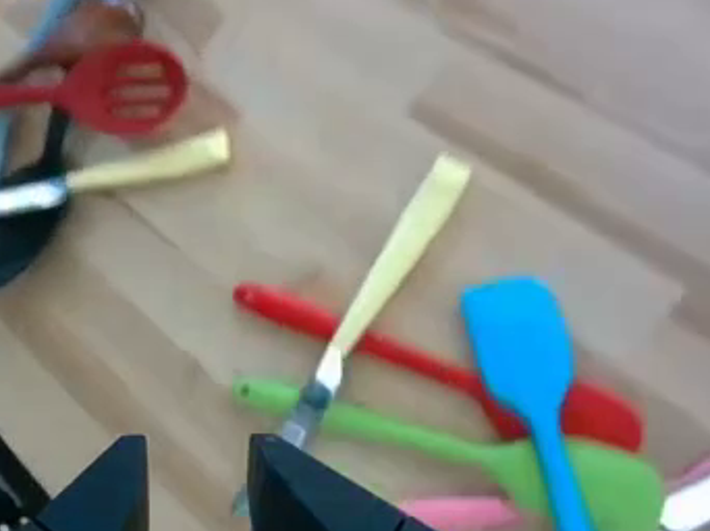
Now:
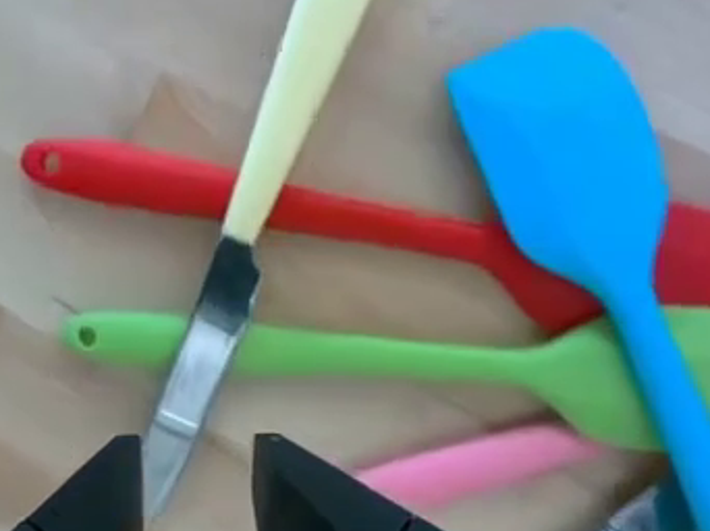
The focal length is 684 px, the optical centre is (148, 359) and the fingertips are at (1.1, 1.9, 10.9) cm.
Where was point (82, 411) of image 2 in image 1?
[231, 436]
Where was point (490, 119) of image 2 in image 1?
[484, 317]
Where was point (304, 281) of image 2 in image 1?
[369, 384]
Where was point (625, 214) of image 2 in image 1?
[545, 381]
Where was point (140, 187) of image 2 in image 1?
[291, 316]
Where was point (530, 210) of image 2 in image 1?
[499, 370]
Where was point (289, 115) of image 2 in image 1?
[375, 294]
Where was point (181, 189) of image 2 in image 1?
[312, 321]
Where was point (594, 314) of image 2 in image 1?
[527, 434]
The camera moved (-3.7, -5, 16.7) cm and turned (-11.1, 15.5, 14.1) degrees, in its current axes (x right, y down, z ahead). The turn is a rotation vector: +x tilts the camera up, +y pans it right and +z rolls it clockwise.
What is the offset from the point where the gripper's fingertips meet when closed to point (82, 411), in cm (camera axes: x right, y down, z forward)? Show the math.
Match in image 1: (231, 436)
Lens distortion: small
Without the rotation = (231, 436) rotated by (11.1, -15.5, -14.1) degrees = (46, 304)
Disparity in y = 304 - 411 = -107 px
Pixels from centre = 304 - 359 = -55 px
Depth = (focal length * move down - pixels from centre * move ahead) / disparity = (684 * (-5) - (-55) * 16.7) / (-107) = (-3420 - (-918.5)) / (-107) = -2501.5 / (-107) = 23.4 cm
Right of the camera = (x - centre x) * depth / focal length = (82 - 148) * 23.4 / 684 = -2.3 cm
Down from the camera = (y - centre y) * depth / focal length = (411 - 359) * 23.4 / 684 = 1.8 cm
From the fingertips = (right, down, depth) - fingertips = (-2.3, 1.8, 23.4) - (1.1, 1.9, 10.9) = (-3.4, -0.1, 12.5) cm
Is that point where the fingertips would close? no
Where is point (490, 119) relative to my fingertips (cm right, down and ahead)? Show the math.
Match in image 1: (484, 317)
Lens distortion: small
Without the rotation = (484, 317) rotated by (11.1, -15.5, -14.1) degrees = (252, 135)
Disparity in x = 252 - 490 = -238 px
Pixels from centre = 252 - 148 = 104 px
Depth = (focal length * move right - pixels from centre * move ahead) / disparity = (684 * (-3.7) - 104 * 16.7) / (-238) = (-2530.8 - 1736.8) / (-238) = -4267.6 / (-238) = 17.9 cm
Right of the camera ≈ 9.1 cm
Down from the camera ≈ -6.4 cm
From the fingertips = (right, down, depth) - fingertips = (9.1, -6.4, 17.9) - (1.1, 1.9, 10.9) = (8.0, -8.3, 7.0) cm
Is that point where the fingertips would close? no
